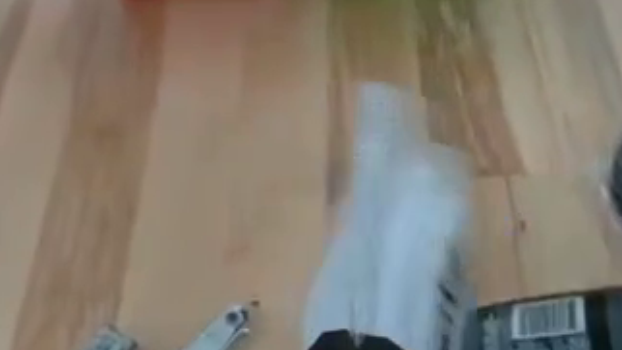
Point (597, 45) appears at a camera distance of 0.30m.
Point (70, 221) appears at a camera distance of 0.29m.
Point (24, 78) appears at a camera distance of 0.34m.
